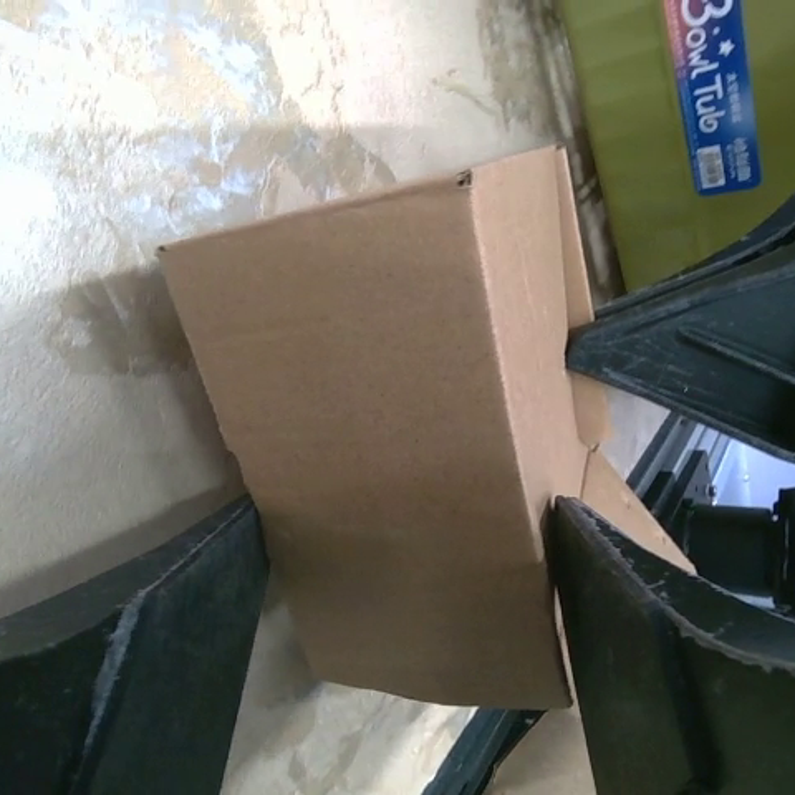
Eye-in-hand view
Tell me whether the blue sticker at [706, 28] is left or right of the end effector.
right

Compute the distance along the gripper's forward axis from the finger tips to the blue sticker at [706, 28].
20.2 cm

Does the box at [378, 335] lie closer than 2.8 cm to the tips of the claw? (Y/N)
N

